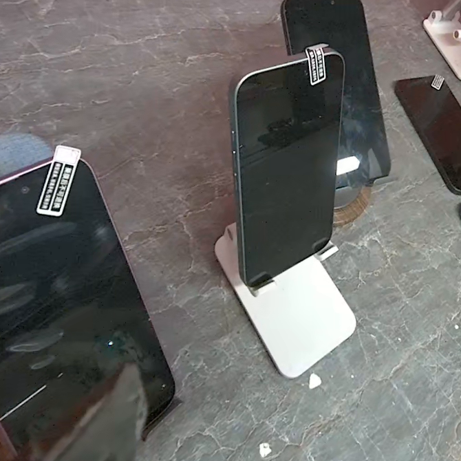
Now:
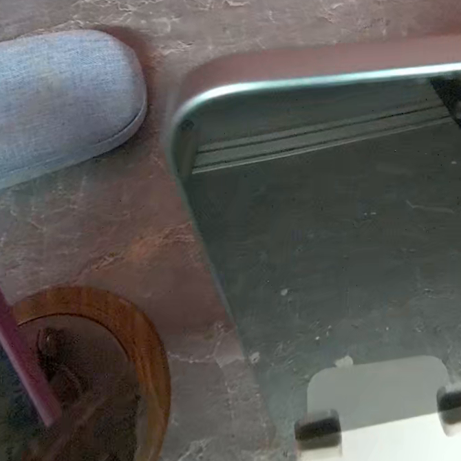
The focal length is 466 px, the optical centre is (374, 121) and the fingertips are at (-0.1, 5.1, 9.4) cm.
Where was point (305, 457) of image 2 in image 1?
[260, 292]
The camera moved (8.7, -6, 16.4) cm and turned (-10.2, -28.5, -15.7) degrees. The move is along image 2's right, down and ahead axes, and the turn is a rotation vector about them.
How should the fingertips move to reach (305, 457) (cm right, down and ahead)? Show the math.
Same point in image 1: (260, 292)
Lens distortion: small
Corrected for the turn = (260, 292) rotated by (10.2, 28.5, 15.7) degrees = (465, 197)
Shift in y = 197 - 457 = -260 px
Pixels from centre = 197 - 121 = 76 px
Depth = (focal length * move down - pixels from centre * move ahead) / shift = (466 * (-6) - 76 * 16.4) / (-260) = (-2796 - 1246.4) / (-260) = -4042.4 / (-260) = 15.5 cm
Right of the camera: about -2.3 cm
Down from the camera: about 10.4 cm
Offset = (right, down, depth) - fingertips = (-2.3, 10.4, 15.5) - (-0.1, 5.1, 9.4) = (-2.2, 5.3, 6.1) cm
Between the fingers? no
